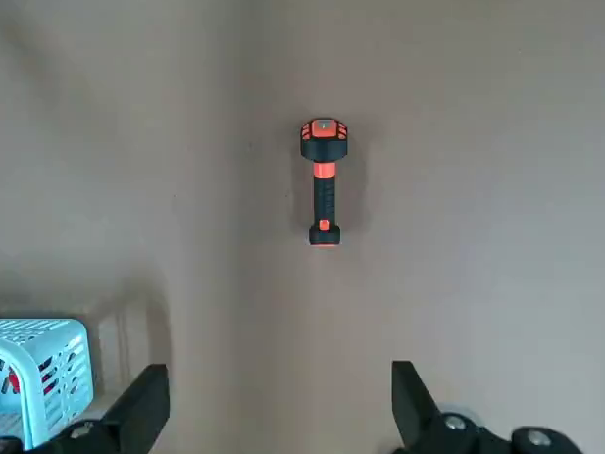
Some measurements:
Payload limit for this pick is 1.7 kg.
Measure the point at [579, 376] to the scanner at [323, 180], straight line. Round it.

22 inches

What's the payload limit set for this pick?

The payload limit is 1.7 kg.

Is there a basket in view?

Yes, on the left side.

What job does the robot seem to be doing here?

Probably picking up the handheld device, maybe for the basket.

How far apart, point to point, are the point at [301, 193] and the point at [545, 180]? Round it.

15 inches

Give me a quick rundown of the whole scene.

A black and orange handheld device with a long grip lies on a plain, pale surface. A light blue slotted basket with a handle sits at the lower left, with something red and dark inside. Two black gripper fingers reach in from the bottom edge.

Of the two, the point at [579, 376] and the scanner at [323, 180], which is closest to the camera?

The scanner at [323, 180]

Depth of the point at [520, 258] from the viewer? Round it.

24 inches

